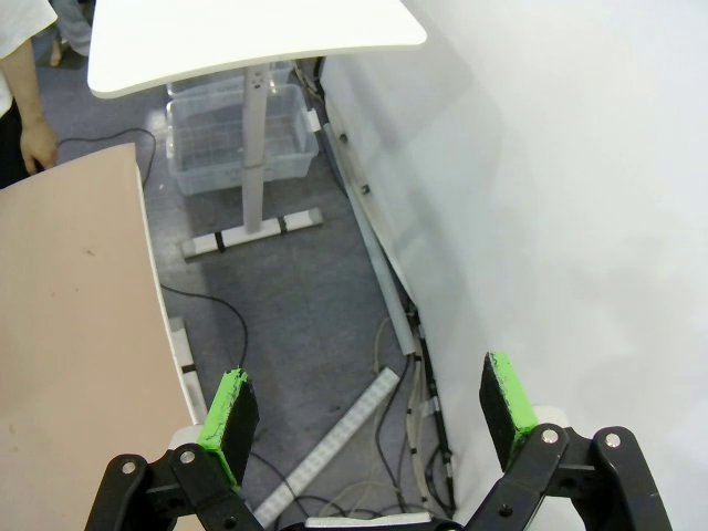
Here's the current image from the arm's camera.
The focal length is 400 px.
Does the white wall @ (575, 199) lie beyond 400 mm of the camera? yes
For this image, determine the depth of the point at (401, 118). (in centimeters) 113.6
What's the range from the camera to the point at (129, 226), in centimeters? 40.7
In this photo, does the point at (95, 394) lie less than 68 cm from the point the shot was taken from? yes
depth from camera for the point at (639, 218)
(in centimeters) 52.3
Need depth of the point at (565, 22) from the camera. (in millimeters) 535
